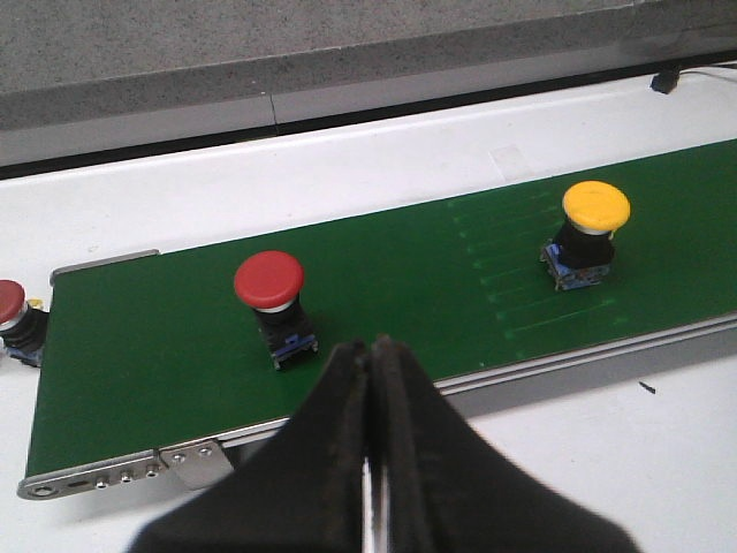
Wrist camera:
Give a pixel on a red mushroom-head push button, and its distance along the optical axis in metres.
[273, 301], 0.303 metres
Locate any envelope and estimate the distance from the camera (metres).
Not in this picture
